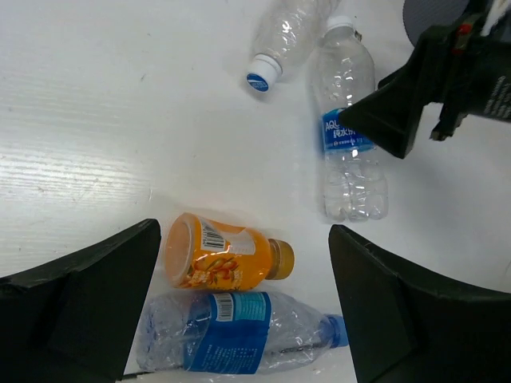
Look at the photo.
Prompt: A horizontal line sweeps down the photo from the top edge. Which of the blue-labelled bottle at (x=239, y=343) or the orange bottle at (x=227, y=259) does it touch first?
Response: The orange bottle.

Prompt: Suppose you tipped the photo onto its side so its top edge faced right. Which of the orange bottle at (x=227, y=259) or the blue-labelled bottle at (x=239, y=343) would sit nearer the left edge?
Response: The blue-labelled bottle.

